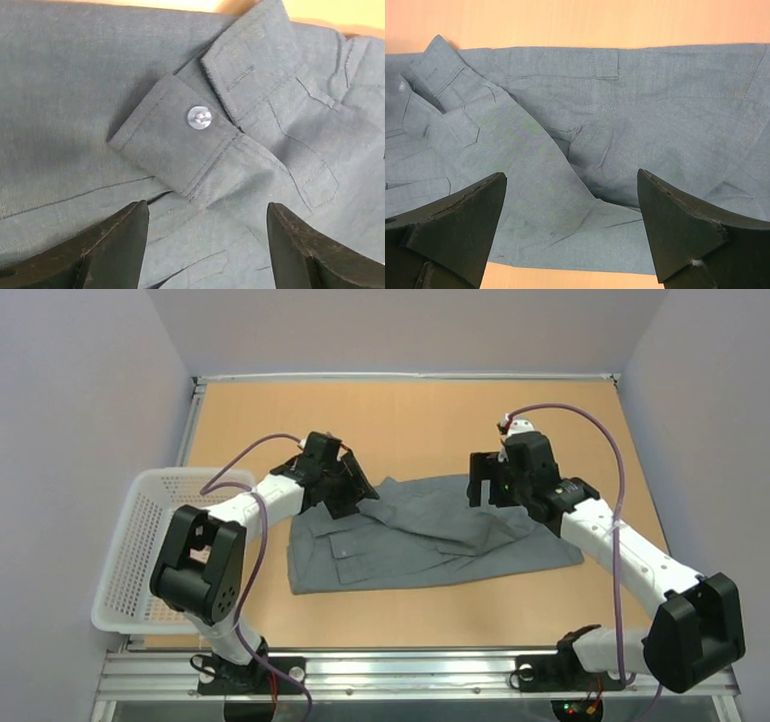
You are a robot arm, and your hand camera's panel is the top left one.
From the viewpoint of this shot, is the shirt @ (40, 105) under 30cm away? Write 1 for yes and 0 for no. Answer: 1
Is the camera more than 11cm away from the point at (100, 34)? Write 1 for yes and 0 for no. Answer: 1
How far away does the buttoned cuff @ (187, 131) sit from the point where this was shot in centimetres? Digits only. Answer: 18.0
Please tell me the depth of the point at (35, 135) as seen from the camera. (Unit: centimetres) Digits only. Answer: 15.4
Which one is more distant from the lens: the point at (237, 145) or the point at (26, 108)? Answer: point at (237, 145)
